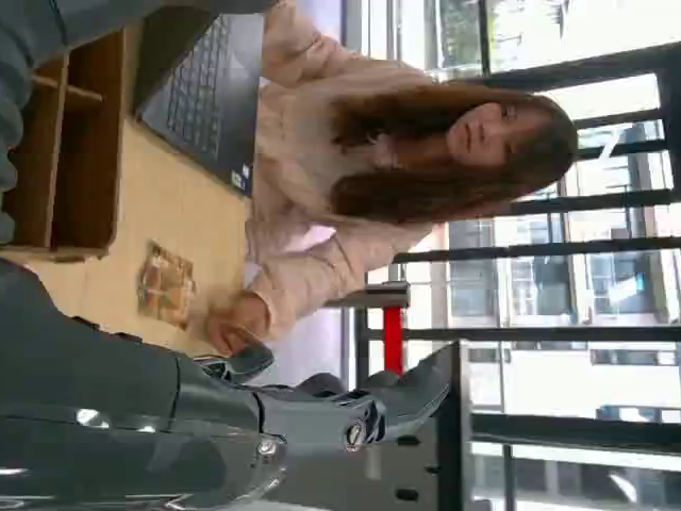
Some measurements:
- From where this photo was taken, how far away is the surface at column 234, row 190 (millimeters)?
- Looks like 700 mm.
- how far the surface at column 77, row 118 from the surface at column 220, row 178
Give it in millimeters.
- It's about 352 mm.
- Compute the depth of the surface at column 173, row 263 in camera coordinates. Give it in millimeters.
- It's roughly 566 mm from the lens.
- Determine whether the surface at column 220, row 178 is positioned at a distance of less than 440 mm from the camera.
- no
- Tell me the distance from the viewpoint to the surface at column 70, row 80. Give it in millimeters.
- 307 mm.
